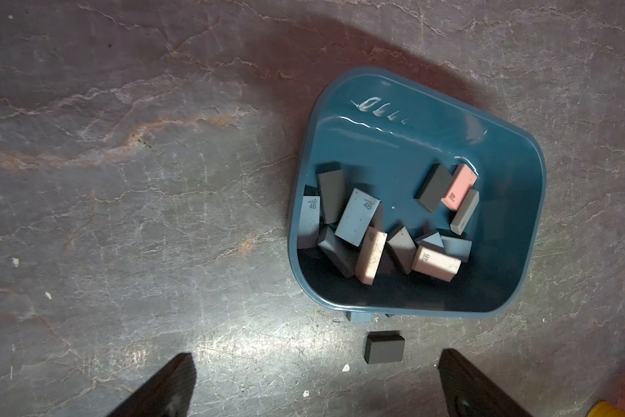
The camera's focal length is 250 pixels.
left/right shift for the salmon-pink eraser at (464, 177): 16.5 centimetres to the right
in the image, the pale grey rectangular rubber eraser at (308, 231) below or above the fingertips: above
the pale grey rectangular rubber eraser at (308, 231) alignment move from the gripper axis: 0.8 centimetres to the left, 2.1 centimetres down
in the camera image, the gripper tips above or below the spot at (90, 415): above
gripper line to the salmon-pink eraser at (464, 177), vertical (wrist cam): 0.3 centimetres up
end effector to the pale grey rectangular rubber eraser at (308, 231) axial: 13.5 centimetres
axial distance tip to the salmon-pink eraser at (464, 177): 20.7 centimetres
